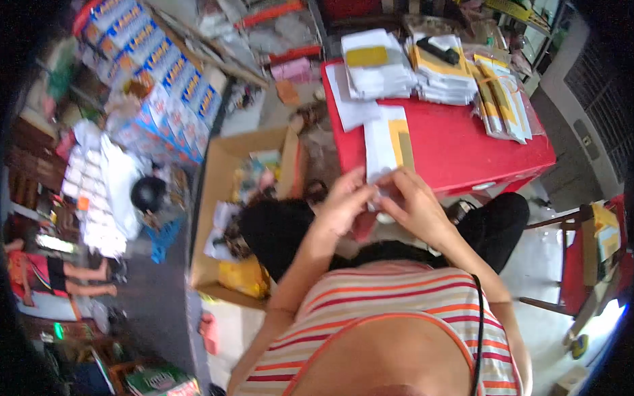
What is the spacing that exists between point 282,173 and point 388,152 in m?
0.465

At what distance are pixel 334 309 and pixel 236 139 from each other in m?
1.171

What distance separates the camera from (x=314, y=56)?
1.145m

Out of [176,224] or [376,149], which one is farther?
[176,224]

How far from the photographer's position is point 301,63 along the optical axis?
114.3cm

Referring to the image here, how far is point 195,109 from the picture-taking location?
933 millimetres

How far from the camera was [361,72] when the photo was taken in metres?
0.389

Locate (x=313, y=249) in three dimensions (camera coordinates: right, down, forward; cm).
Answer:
(-0.5, 8.2, 32.8)

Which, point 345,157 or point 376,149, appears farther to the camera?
point 345,157

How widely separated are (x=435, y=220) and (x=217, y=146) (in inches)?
49.53

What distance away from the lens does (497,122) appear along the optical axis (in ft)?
1.025

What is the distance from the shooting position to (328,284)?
0.255 metres

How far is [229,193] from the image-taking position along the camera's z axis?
1064 mm

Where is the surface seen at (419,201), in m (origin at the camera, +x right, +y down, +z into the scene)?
(0.139, 0.004, 0.259)

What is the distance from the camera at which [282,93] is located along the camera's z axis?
3.618 feet

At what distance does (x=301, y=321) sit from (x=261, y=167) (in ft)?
2.918

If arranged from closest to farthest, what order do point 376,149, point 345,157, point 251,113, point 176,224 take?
point 376,149 < point 345,157 < point 176,224 < point 251,113

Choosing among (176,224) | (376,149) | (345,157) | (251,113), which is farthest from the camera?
(251,113)

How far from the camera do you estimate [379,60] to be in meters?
0.374

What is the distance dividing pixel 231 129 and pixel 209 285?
3.031ft

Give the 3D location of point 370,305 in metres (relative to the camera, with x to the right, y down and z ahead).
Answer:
(0.057, 0.116, 0.198)

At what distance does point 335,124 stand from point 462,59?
37.9 centimetres
